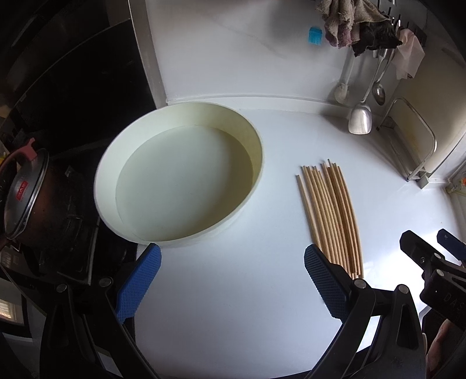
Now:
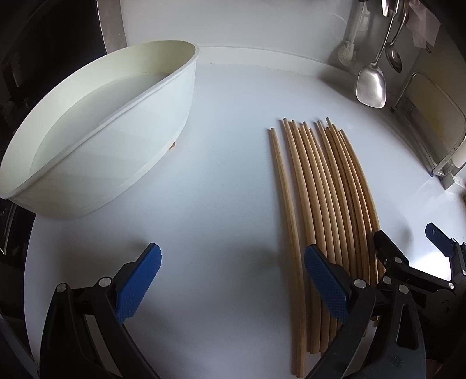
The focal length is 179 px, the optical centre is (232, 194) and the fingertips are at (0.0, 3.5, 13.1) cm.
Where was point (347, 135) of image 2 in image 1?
[341, 169]
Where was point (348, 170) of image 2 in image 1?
[341, 200]
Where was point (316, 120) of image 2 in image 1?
[321, 162]
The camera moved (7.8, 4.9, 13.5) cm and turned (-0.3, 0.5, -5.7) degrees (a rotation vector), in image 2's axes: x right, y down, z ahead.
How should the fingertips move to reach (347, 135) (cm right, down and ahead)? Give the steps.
Same point in image 1: (341, 169)
Lens distortion: too large to triangulate
Depth by eye ≈ 20.2 cm
Right of the camera ≈ 15.9 cm
Down from the camera ≈ -8.2 cm
From the fingertips = (right, down, depth) - fingertips = (15.9, -8.2, 20.2) - (0.0, 3.5, 13.1) = (15.9, -11.7, 7.1) cm
Between the fingers? no
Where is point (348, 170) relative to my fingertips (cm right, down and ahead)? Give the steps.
Same point in image 1: (341, 200)
Lens distortion: too large to triangulate
Depth by eye ≈ 15.9 cm
Right of the camera ≈ 12.2 cm
Down from the camera ≈ -2.5 cm
From the fingertips = (right, down, depth) - fingertips = (12.2, -2.5, 15.9) - (0.0, 3.5, 13.1) = (12.2, -6.0, 2.8) cm
Between the fingers? no
